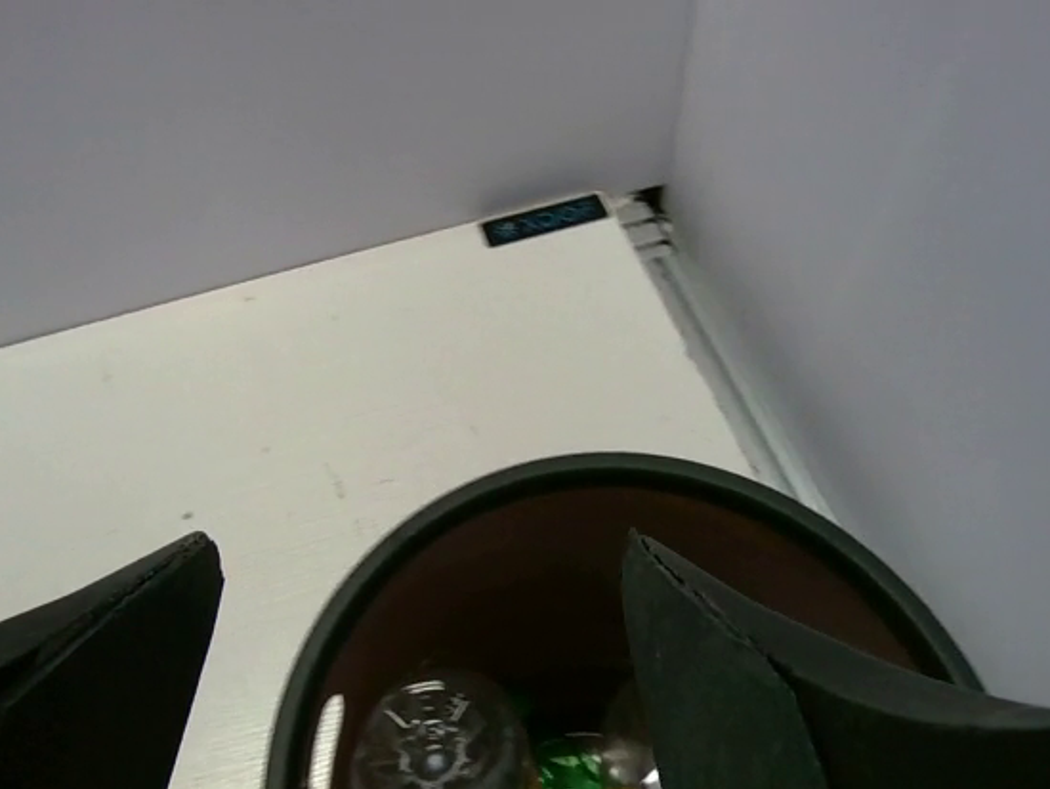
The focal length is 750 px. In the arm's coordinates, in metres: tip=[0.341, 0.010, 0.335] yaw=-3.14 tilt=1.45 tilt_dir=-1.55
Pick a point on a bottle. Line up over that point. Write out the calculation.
Bottle: at (443, 784)
Going straight down, the gripper lands at: (480, 710)
Gap right in the image ≈ -0.012 m
Gap up in the image ≈ -0.024 m
Image right, in the arm's axes = (cos(yaw), sin(yaw)) = (cos(-3.14), sin(-3.14)) = (-1.000, -0.002)
Image up, in the arm's axes = (-sin(yaw), cos(yaw)) = (0.002, -1.000)
Move = gap right × image right + gap up × image up = -0.012 × (-1.000, -0.002) + (-0.024) × (0.002, -1.000) = (0.012, 0.024) m
Target = tip + move = (0.341, 0.010) + (0.012, 0.024) = (0.353, 0.034) m
Distance to move = √(0.012² + 0.024²) = 0.027 m
Lined up before moving (within 0.02 m)? 0.027 ≥ 0.02, so no
